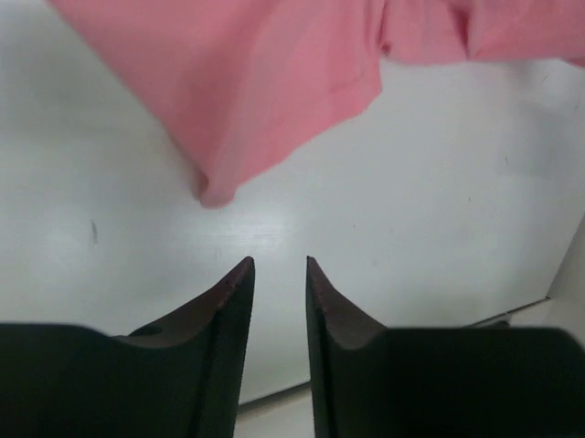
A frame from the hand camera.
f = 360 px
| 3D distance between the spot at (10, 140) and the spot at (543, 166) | 0.573 m. |
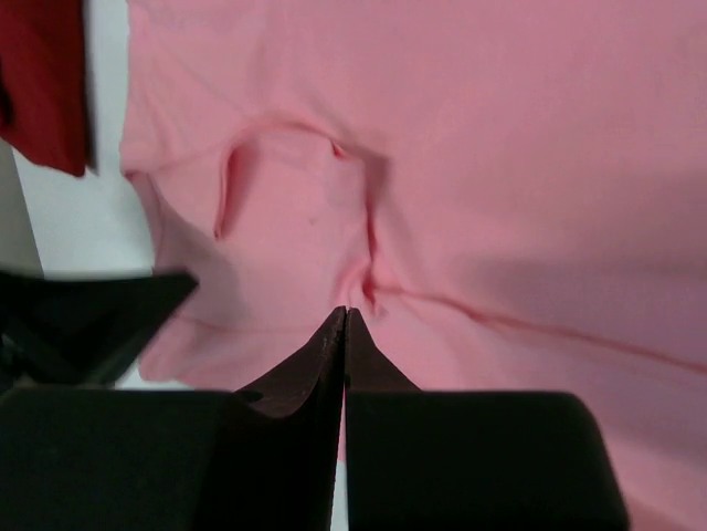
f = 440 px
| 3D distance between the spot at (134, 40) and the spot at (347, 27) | 0.170 m. |
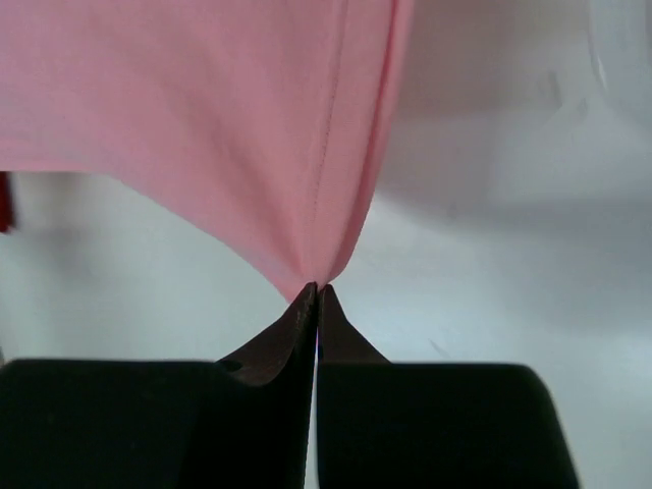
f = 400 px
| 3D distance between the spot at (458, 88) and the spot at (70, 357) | 0.602 m. |
